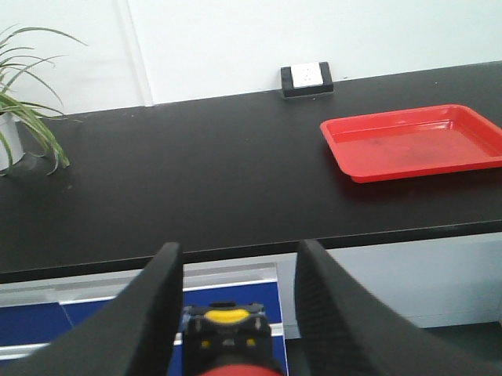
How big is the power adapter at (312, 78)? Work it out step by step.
Actual size ~ 14.4 cm
Endpoints: (282, 82), (330, 76)
Size in the image = sqrt((330 - 282)**2 + (82 - 76)**2) = 48 px
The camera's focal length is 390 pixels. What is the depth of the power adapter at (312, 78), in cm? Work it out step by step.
Depth = focal length * actual size / size in the image = 390 * 14.4 / 48 = 117.0 cm
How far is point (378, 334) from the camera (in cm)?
7.1
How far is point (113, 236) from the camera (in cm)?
67.4
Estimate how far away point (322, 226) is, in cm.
62.4
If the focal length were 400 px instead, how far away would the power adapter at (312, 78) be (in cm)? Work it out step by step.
Depth = focal length * actual size / size in the image = 400 * 14.4 / 48 = 120.0 cm
